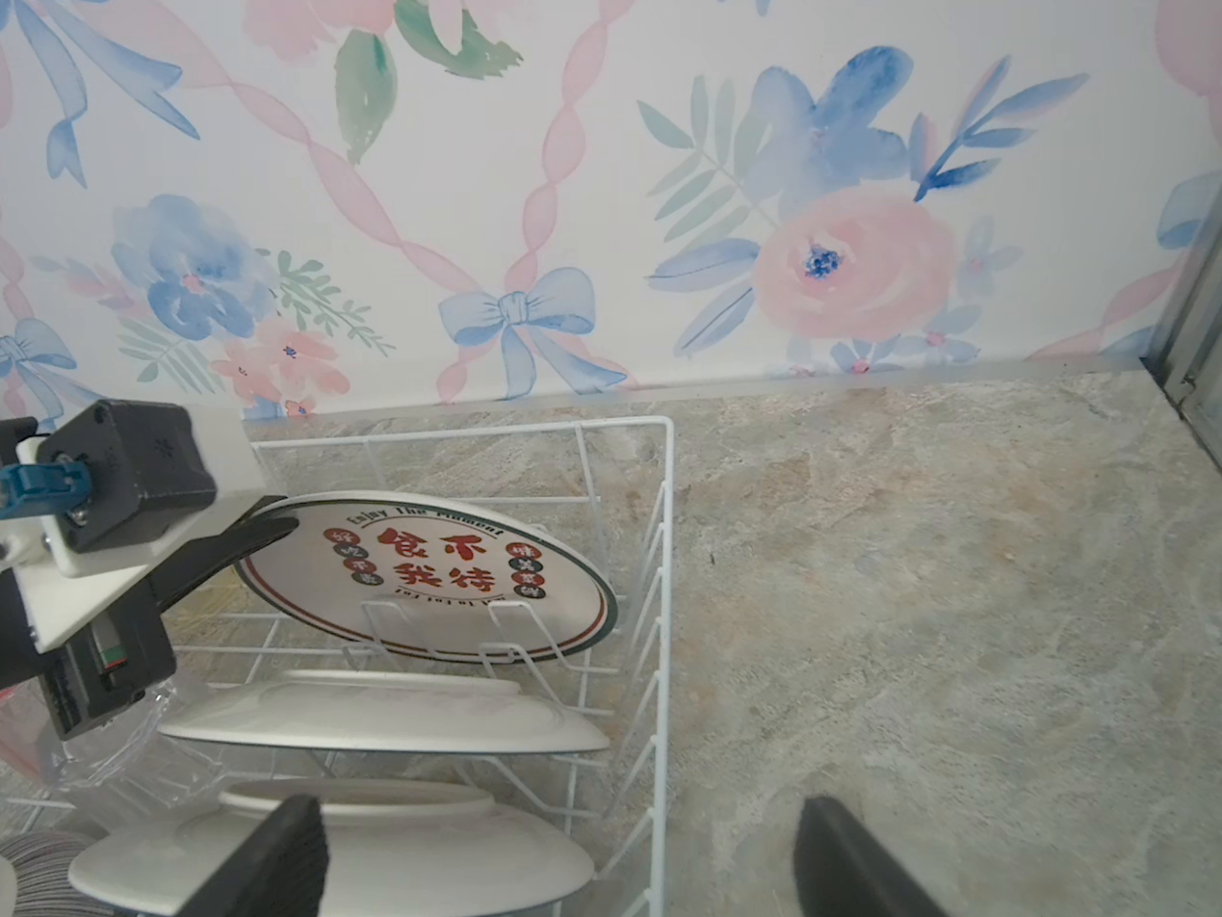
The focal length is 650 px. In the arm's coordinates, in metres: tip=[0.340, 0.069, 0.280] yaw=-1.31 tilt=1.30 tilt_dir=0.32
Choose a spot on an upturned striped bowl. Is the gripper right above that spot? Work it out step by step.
Upturned striped bowl: at (5, 905)
Where the gripper would land: below the picture
Error right in the picture: about -0.311 m
Error up in the picture: about 0.060 m
Picture right, in the arm's axes = (cos(yaw), sin(yaw)) = (cos(-1.31), sin(-1.31)) = (0.258, -0.966)
Picture up, in the arm's axes = (-sin(yaw), cos(yaw)) = (0.966, 0.258)
Move = error right * picture right + error up * picture up = -0.311 * (0.258, -0.966) + 0.060 * (0.966, 0.258) = (-0.022, 0.316) m
Target = tip + move = (0.340, 0.069) + (-0.022, 0.316) = (0.318, 0.385) m
Length of the move = sqrt((-0.022)^2 + 0.316^2) = 0.317 m
Lined up (within 0.02 m)? 0.317 >= 0.02, so no
